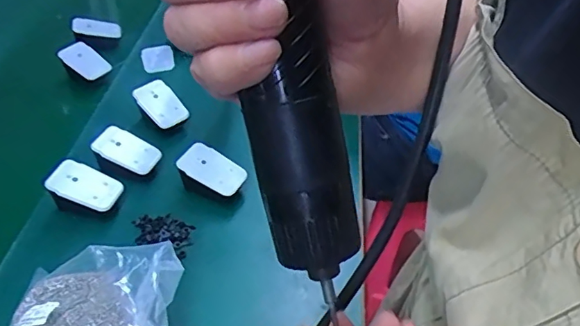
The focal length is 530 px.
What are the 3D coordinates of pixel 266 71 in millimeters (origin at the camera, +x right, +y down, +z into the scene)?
(-8, -30, 171)

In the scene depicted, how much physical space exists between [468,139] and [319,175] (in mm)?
84

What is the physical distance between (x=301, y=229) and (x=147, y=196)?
41.0 centimetres

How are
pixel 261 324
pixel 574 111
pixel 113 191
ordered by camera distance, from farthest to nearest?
1. pixel 113 191
2. pixel 261 324
3. pixel 574 111

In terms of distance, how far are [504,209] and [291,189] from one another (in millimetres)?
102

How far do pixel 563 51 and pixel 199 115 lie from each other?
1.688 feet

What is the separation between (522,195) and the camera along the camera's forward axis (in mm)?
220

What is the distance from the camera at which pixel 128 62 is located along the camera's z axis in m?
0.798

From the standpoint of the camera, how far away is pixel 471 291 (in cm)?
23.1

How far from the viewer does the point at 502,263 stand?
224 mm

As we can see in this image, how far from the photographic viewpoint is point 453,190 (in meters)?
0.263

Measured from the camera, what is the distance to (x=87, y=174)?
555mm

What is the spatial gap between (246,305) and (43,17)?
71.5cm

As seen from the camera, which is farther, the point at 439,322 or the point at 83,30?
the point at 83,30

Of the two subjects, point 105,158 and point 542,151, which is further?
point 105,158

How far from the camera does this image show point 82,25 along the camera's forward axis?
80.4 centimetres

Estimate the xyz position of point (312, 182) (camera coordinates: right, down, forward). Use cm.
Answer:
(0.8, 0.7, 18.5)

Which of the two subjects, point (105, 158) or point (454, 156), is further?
point (105, 158)

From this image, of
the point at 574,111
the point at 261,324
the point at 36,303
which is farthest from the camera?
the point at 261,324

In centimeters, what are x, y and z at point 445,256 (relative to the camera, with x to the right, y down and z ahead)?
(7.5, 4.5, 25.3)

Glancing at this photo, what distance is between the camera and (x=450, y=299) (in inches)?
9.47

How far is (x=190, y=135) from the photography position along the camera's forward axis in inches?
25.27

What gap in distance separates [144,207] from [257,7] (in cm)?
43.3
